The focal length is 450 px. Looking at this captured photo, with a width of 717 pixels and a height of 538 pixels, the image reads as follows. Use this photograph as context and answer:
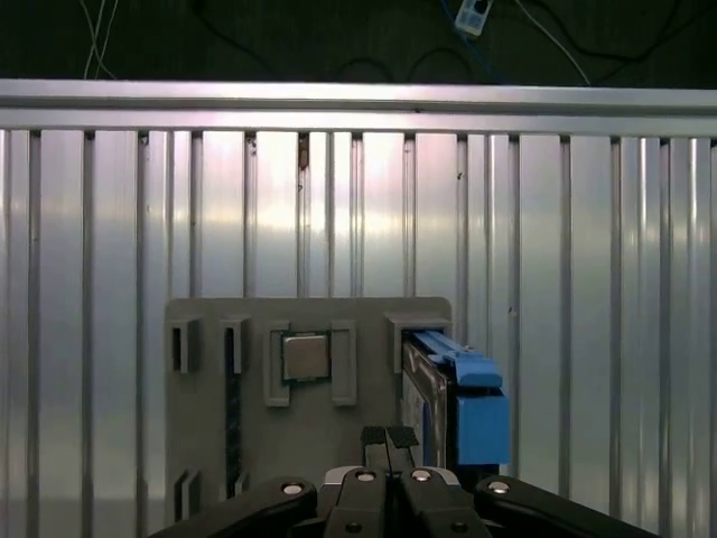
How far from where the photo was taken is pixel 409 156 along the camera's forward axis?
33.7 cm

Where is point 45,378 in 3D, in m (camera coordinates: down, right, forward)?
(0.076, -0.230, 0.325)

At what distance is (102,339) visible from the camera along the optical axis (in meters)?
0.327

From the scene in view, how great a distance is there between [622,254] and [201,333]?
0.321m

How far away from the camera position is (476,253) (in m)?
0.335

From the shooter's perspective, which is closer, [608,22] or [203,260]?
[203,260]

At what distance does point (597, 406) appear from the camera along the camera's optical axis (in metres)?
0.336

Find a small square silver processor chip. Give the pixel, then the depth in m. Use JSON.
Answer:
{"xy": [305, 356], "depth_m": 0.312}

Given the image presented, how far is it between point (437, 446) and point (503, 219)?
0.202 metres

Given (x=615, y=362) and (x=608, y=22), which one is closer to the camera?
(x=615, y=362)

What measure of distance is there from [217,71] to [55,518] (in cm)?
111.2

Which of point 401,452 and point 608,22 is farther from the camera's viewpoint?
point 608,22

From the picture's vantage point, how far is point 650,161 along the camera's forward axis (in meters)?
0.338

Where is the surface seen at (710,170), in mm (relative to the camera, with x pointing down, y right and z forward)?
(-81, 275, 341)

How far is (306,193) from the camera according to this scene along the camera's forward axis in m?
0.336

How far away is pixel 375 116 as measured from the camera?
0.332 m

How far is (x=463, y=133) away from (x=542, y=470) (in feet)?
0.861

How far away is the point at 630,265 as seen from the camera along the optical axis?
33.8 cm
